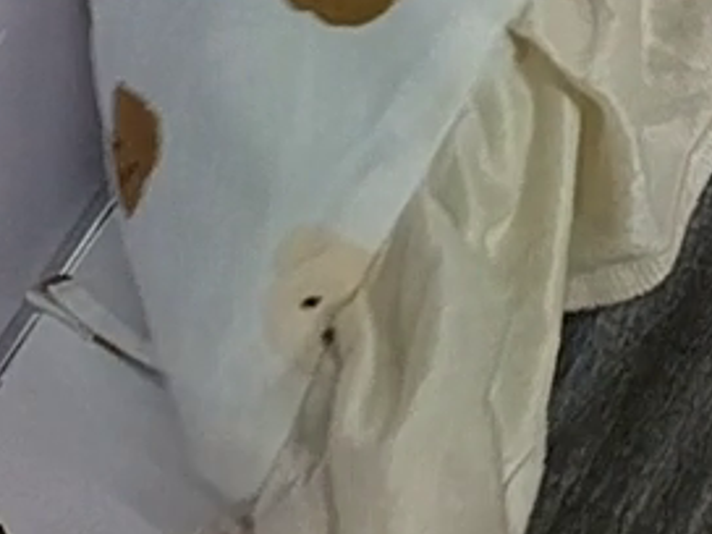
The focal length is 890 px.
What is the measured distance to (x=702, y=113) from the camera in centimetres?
21.5

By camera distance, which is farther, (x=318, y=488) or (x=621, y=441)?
(x=621, y=441)

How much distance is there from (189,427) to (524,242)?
9.3cm

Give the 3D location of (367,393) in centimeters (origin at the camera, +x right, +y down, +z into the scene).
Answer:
(0.2, 2.7, 18.9)

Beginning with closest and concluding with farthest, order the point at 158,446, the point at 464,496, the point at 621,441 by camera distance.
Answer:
the point at 464,496
the point at 621,441
the point at 158,446

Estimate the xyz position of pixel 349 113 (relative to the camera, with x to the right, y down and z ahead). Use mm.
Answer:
(-1, -34, 196)

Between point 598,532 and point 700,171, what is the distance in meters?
0.10

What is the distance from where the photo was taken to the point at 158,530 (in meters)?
0.34

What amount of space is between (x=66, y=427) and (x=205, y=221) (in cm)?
20.3

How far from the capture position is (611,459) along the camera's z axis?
0.23 m

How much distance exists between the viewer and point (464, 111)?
192 millimetres

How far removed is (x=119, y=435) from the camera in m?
0.37

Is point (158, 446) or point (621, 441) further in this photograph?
point (158, 446)

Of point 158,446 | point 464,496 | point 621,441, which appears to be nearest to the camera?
point 464,496

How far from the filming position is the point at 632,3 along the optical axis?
0.20 meters

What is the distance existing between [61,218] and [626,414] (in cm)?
28.8

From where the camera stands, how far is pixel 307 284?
0.20 metres

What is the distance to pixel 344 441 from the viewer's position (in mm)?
188

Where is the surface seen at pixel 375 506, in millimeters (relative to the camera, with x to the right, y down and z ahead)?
(4, 50, 181)

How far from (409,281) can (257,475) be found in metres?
0.06

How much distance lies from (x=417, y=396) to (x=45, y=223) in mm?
279

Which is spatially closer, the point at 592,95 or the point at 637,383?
the point at 592,95

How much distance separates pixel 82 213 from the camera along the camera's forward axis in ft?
1.39
